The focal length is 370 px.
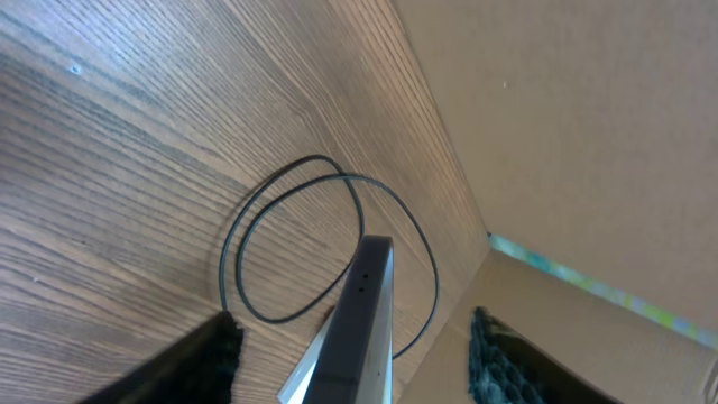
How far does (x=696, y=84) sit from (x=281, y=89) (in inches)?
13.99

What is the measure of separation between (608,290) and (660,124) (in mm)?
491

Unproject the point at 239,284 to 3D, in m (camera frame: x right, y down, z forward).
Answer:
(-0.129, 0.087, 0.389)

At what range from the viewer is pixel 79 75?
0.787 feet

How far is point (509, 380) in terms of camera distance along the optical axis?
74 mm

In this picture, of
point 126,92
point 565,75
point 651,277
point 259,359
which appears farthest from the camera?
point 651,277

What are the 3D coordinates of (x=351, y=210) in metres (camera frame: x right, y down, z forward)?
(-0.011, 0.010, 0.479)

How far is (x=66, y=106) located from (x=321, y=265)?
312mm

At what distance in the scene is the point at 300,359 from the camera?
0.508 m

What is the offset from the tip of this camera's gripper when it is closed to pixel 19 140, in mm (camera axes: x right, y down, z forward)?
(-216, -73, 135)

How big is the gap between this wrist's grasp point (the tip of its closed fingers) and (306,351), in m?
0.457

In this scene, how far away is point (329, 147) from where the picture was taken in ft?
1.365

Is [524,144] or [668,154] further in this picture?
[524,144]

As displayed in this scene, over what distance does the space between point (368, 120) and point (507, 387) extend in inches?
15.61

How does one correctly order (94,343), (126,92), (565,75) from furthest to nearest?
(565,75), (94,343), (126,92)

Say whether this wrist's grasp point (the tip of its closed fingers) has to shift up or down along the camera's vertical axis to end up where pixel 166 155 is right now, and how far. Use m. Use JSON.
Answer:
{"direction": "up", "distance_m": 0.072}

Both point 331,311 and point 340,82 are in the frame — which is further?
point 331,311

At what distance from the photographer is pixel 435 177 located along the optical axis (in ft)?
1.967

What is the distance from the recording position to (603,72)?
0.334 m

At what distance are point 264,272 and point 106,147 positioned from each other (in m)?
0.203

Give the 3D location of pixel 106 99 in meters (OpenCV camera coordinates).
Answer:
(-0.179, -0.073, 0.254)

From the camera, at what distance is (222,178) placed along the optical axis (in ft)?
1.106

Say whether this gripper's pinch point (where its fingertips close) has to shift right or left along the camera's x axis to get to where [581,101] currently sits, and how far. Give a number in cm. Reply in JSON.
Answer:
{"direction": "right", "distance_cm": 23.2}

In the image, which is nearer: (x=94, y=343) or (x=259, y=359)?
(x=94, y=343)

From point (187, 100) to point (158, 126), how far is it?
31 mm

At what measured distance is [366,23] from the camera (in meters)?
0.393

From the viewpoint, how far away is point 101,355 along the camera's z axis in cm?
31.1
